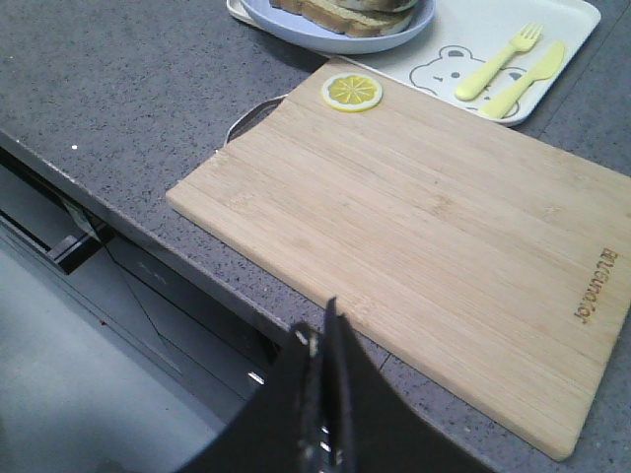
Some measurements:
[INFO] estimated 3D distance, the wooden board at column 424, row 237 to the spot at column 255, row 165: 6 inches.
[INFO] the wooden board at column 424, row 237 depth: 14 inches.
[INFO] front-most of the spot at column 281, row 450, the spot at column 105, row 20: The spot at column 281, row 450.
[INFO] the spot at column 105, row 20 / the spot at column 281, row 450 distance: 25 inches.
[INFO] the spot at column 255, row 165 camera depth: 16 inches.
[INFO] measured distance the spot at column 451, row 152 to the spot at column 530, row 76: 6 inches.
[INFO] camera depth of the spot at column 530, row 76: 19 inches.
